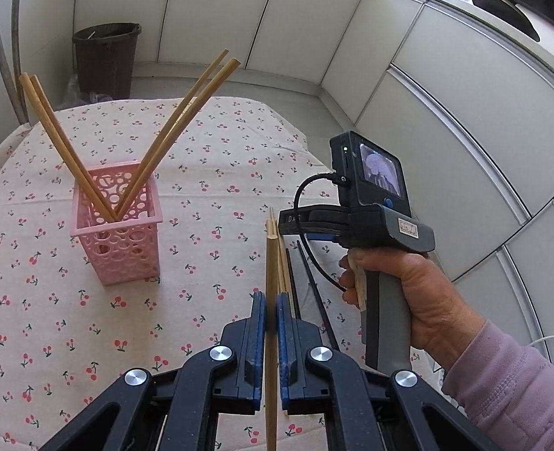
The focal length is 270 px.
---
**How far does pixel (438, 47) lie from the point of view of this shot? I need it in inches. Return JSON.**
{"value_in": 24.4}

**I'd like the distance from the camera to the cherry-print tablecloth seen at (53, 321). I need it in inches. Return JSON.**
{"value_in": 7.6}

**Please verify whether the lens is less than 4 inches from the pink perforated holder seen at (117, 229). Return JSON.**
{"value": false}

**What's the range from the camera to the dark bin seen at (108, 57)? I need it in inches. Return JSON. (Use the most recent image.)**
{"value_in": 24.9}

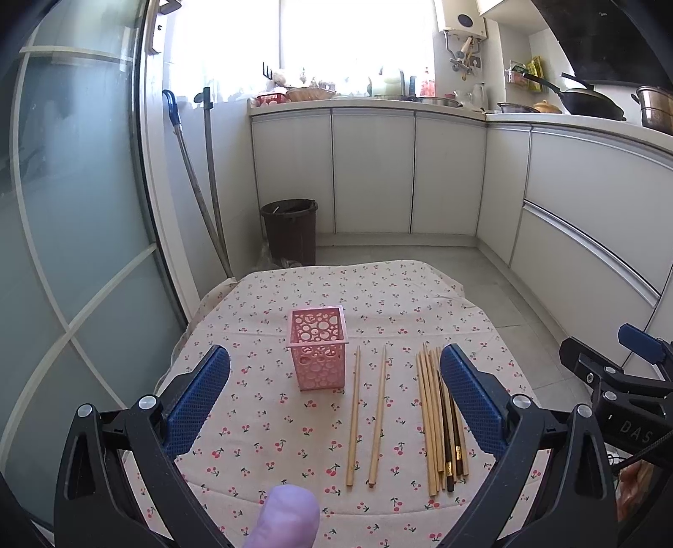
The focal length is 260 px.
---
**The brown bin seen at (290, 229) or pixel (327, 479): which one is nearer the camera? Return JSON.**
{"value": "pixel (327, 479)"}

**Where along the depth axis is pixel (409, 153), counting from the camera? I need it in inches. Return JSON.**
{"value_in": 45.0}

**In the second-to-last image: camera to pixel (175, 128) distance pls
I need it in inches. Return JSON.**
{"value_in": 7.8}

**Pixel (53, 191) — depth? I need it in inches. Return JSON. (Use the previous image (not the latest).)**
{"value_in": 10.9}

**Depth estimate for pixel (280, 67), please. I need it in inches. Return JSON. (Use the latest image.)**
{"value_in": 56.3}

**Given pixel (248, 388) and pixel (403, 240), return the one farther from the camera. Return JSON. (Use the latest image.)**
{"value": "pixel (403, 240)"}

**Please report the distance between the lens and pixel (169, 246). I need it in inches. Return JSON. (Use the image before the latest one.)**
{"value_in": 11.6}

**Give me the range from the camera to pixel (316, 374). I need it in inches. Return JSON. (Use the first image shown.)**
{"value_in": 2.8}

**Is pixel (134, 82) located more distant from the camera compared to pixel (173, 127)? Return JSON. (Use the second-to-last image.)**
{"value": true}

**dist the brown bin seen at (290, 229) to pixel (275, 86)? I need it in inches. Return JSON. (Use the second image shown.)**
{"value_in": 44.7}

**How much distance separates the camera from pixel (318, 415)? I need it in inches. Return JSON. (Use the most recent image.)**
{"value_in": 12.5}

